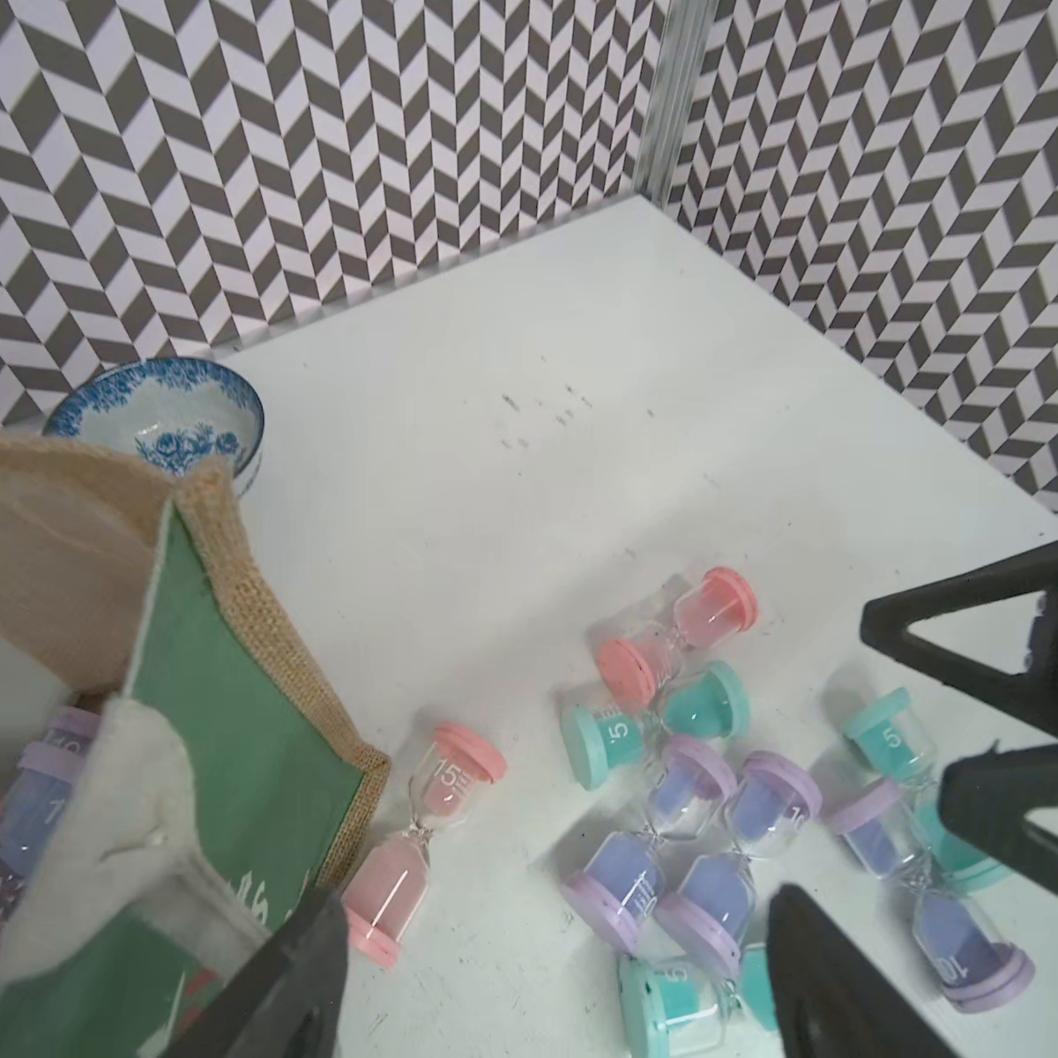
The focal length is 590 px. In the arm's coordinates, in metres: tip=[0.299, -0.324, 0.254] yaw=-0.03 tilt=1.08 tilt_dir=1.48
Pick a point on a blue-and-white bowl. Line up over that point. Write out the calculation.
Blue-and-white bowl: pixel (172, 413)
Going straight down, the gripper lands at: (459, 956)
Offset right in the image ≈ -0.220 m
Offset up in the image ≈ 0.302 m
Image right, in the arm's axes = (cos(yaw), sin(yaw)) = (cos(-0.03), sin(-0.03)) = (1.000, -0.030)
Image up, in the arm's axes = (-sin(yaw), cos(yaw)) = (0.030, 1.000)
Move = offset right × image right + offset up × image up = -0.220 × (1.000, -0.030) + 0.302 × (0.030, 1.000) = (-0.211, 0.309) m
New position = tip + move = (0.299, -0.324) + (-0.211, 0.309) = (0.088, -0.015) m
Length of the move = √((-0.211)² + 0.309²) = 0.374 m
Lined up before moving (within 0.02 m)? 0.374 ≥ 0.02, so no
